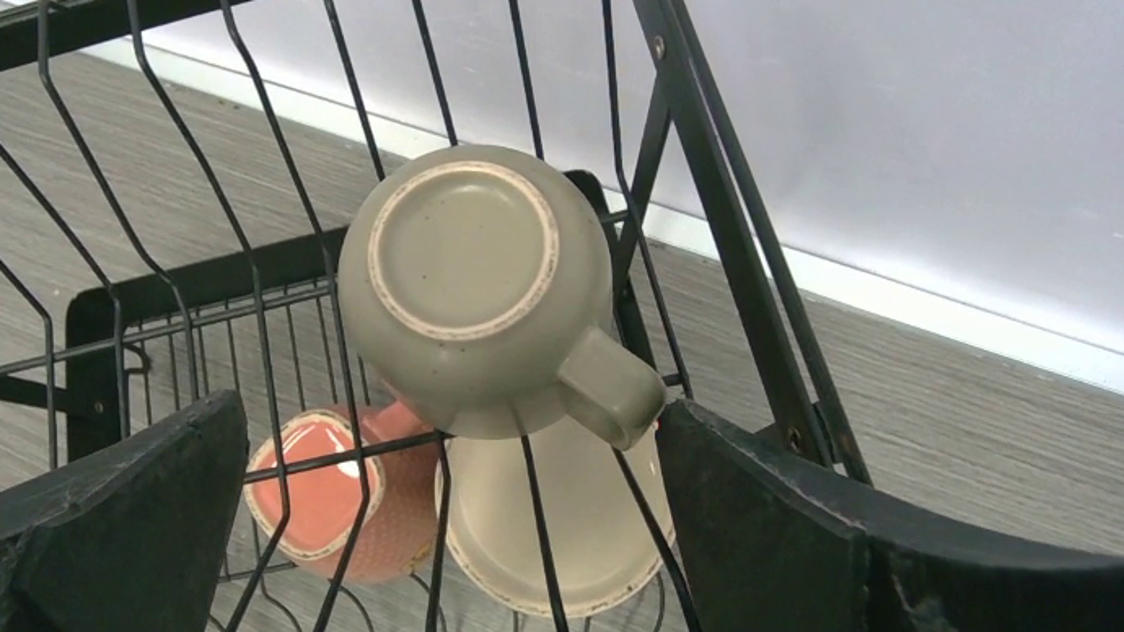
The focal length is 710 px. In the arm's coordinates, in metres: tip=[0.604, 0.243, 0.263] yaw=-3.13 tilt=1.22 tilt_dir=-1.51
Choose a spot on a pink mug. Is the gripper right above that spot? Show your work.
Pink mug: at (393, 546)
Where the gripper would land: (449, 413)
Offset right in the image ~ -0.040 m
Offset up in the image ~ -0.022 m
Image right, in the arm's axes = (cos(yaw), sin(yaw)) = (cos(-3.13), sin(-3.13)) = (-1.000, -0.012)
Image up, in the arm's axes = (-sin(yaw), cos(yaw)) = (0.012, -1.000)
Move = offset right * image right + offset up * image up = -0.040 * (-1.000, -0.012) + (-0.022) * (0.012, -1.000) = (0.040, 0.022) m
New position = tip + move = (0.604, 0.243) + (0.040, 0.022) = (0.644, 0.265) m
Distance to move = sqrt(0.040**2 + 0.022**2) = 0.046 m
Lined up (within 0.02 m)? 0.046 >= 0.02, so no
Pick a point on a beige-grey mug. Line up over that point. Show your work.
Beige-grey mug: at (474, 263)
Where the gripper would land: (449, 413)
Offset right in the image ~ 0.007 m
Offset up in the image ~ 0.024 m
Image right, in the arm's axes = (cos(yaw), sin(yaw)) = (cos(-3.13), sin(-3.13)) = (-1.000, -0.012)
Image up, in the arm's axes = (-sin(yaw), cos(yaw)) = (0.012, -1.000)
Move = offset right * image right + offset up * image up = 0.007 * (-1.000, -0.012) + 0.024 * (0.012, -1.000) = (-0.007, -0.024) m
New position = tip + move = (0.604, 0.243) + (-0.007, -0.024) = (0.597, 0.219) m
Distance to move = sqrt((-0.007)**2 + (-0.024)**2) = 0.025 m
Lined up already (within 0.02 m)? 0.025 >= 0.02, so no
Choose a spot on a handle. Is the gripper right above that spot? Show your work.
Handle: at (613, 385)
Where the gripper would land: (449, 413)
Offset right in the image ~ 0.033 m
Offset up in the image ~ 0.002 m
Image right, in the arm's axes = (cos(yaw), sin(yaw)) = (cos(-3.13), sin(-3.13)) = (-1.000, -0.012)
Image up, in the arm's axes = (-sin(yaw), cos(yaw)) = (0.012, -1.000)
Move = offset right * image right + offset up * image up = 0.033 * (-1.000, -0.012) + 0.002 * (0.012, -1.000) = (-0.033, -0.002) m
New position = tip + move = (0.604, 0.243) + (-0.033, -0.002) = (0.571, 0.241) m
Distance to move = sqrt((-0.033)**2 + (-0.002)**2) = 0.033 m
Lined up (within 0.02 m)? 0.033 >= 0.02, so no
